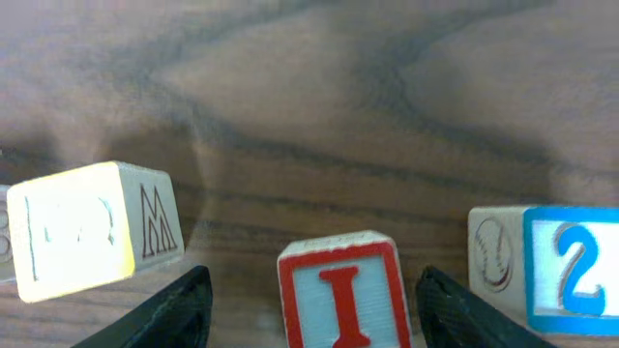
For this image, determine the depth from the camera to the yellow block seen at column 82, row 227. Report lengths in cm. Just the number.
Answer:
7.9
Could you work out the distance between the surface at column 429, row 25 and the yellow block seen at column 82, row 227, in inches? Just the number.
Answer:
5.0
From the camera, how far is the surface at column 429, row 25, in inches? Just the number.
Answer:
4.6
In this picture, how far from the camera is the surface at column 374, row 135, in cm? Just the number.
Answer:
11.1
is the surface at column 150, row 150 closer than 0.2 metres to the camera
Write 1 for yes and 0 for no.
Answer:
1
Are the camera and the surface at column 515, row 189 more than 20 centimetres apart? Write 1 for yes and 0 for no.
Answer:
0
